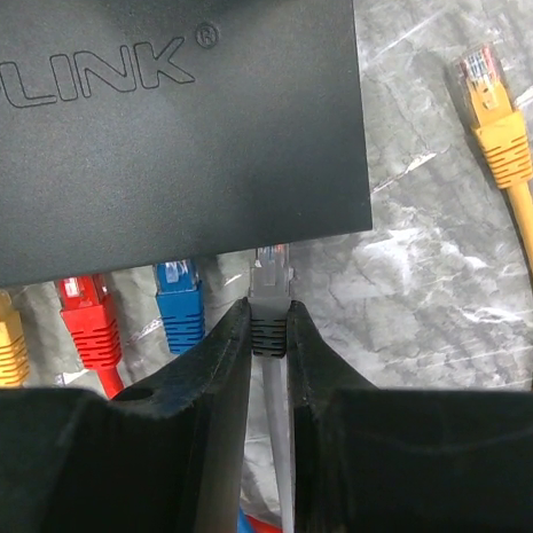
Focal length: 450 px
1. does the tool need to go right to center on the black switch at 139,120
no
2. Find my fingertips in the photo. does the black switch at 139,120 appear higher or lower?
higher
